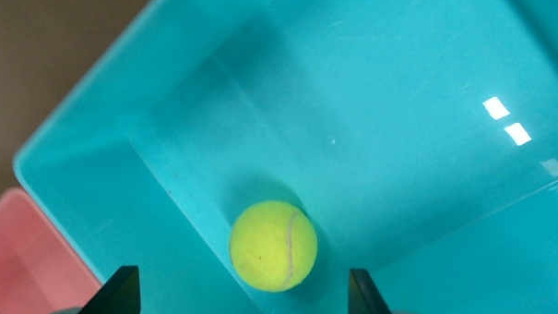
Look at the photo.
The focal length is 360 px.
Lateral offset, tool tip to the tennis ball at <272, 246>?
Roughly 13 mm to the right for the tennis ball at <272, 246>.
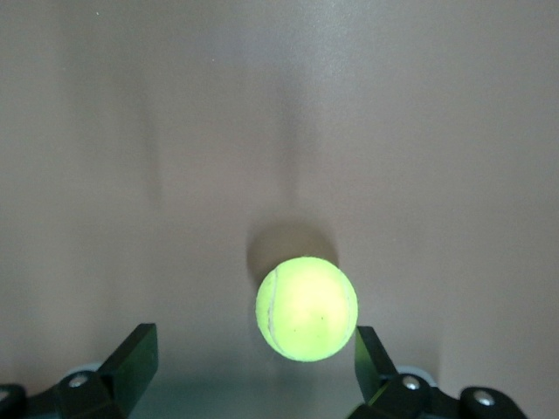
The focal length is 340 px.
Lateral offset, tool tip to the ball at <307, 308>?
Roughly 25 mm to the right for the ball at <307, 308>.
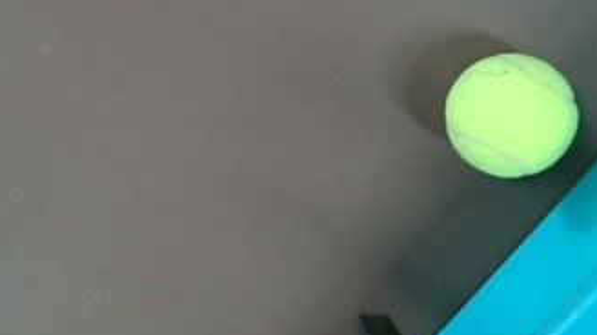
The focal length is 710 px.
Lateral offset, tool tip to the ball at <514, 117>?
Roughly 175 mm to the right for the ball at <514, 117>.
